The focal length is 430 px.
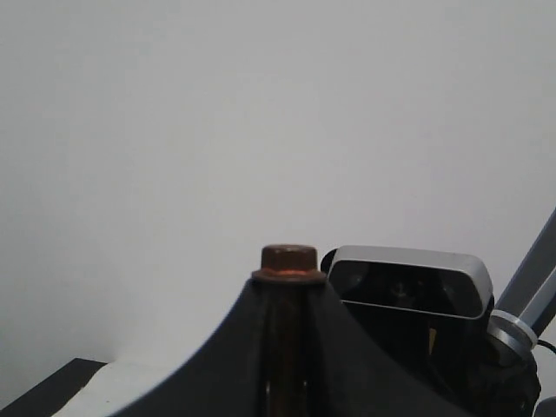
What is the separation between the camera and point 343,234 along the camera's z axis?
2.252 ft

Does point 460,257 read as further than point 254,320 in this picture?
Yes

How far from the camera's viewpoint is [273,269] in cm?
10.9

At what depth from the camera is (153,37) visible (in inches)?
25.33

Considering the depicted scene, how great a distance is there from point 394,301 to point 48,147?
0.675 meters

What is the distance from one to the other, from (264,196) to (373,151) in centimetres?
18.4

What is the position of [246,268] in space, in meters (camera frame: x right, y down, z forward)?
(-0.055, 0.133, 0.720)

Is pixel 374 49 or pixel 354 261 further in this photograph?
pixel 374 49

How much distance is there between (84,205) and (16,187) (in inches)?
4.68

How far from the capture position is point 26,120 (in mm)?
703

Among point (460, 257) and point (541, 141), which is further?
point (541, 141)

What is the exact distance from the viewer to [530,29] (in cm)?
57.0

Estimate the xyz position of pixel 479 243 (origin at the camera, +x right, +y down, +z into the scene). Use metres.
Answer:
(0.310, 0.083, 0.665)

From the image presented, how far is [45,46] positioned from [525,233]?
2.577 ft

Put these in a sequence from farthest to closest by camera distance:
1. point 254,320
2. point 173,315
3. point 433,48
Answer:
point 173,315 > point 433,48 > point 254,320

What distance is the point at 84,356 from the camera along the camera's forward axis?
0.783 m

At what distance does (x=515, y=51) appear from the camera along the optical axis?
22.94 inches

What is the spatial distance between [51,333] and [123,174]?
1.081ft

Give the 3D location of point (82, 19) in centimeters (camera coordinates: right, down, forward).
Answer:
(-29.3, -25.4, 64.6)

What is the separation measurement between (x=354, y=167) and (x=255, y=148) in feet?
0.514

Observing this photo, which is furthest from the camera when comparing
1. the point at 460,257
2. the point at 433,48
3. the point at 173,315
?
the point at 173,315

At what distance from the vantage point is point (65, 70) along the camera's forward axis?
2.216 feet

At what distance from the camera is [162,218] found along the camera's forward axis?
0.720 meters
